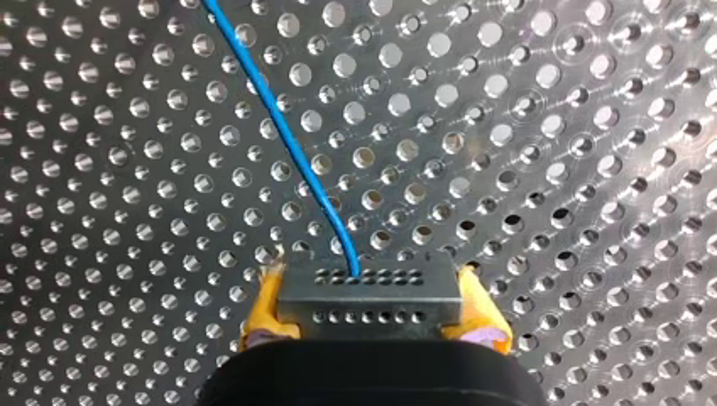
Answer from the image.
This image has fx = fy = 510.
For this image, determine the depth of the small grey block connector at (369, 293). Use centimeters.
approximately 11.4 cm
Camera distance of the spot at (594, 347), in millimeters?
approximately 239 mm
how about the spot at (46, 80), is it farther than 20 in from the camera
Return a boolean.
false
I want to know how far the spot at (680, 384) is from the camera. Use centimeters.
approximately 23.7 cm
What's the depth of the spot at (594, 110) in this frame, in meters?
approximately 0.204 m
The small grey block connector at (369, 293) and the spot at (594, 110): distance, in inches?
approximately 5.6 in
